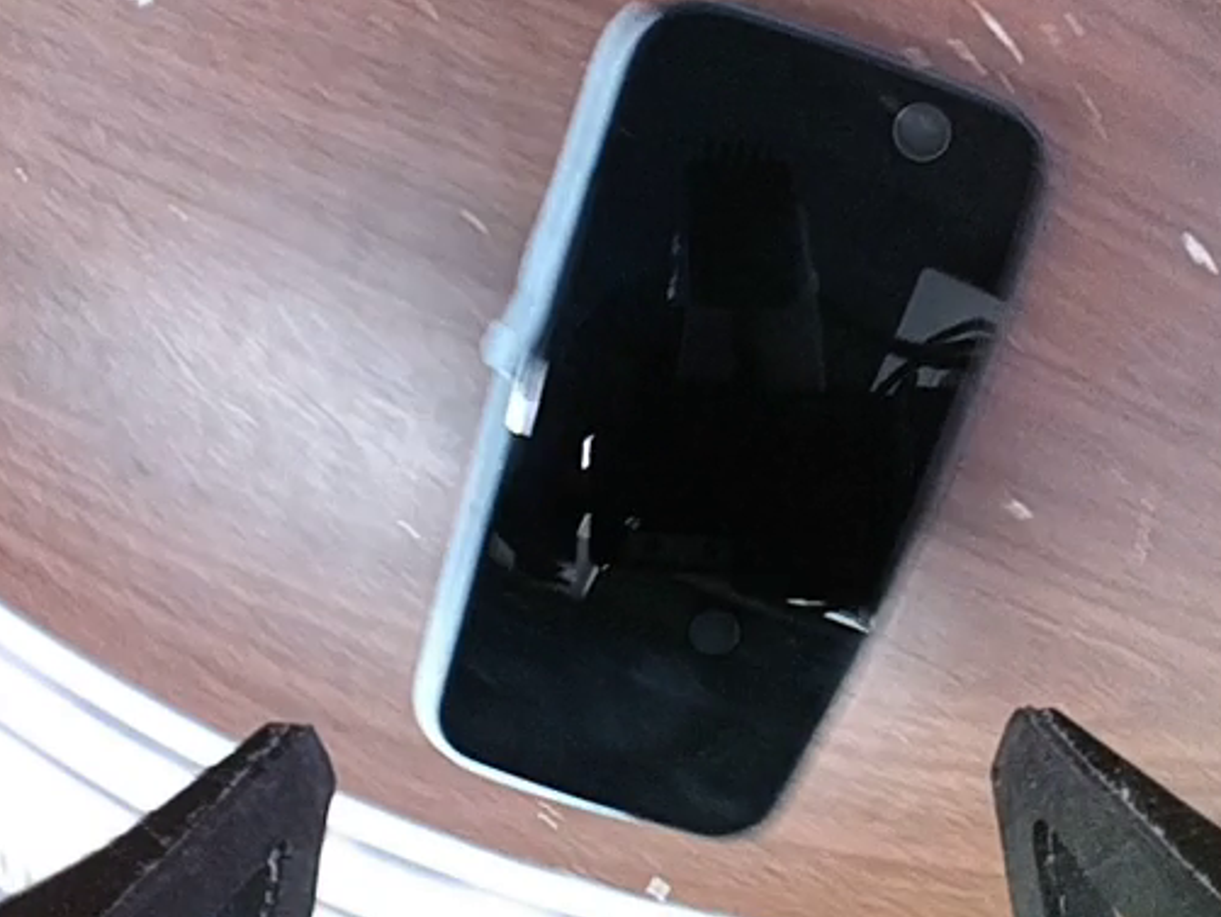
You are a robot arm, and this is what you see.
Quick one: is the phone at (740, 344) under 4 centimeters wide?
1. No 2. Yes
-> 1
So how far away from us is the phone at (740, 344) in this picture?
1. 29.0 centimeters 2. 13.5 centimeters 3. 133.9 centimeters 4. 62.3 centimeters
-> 2
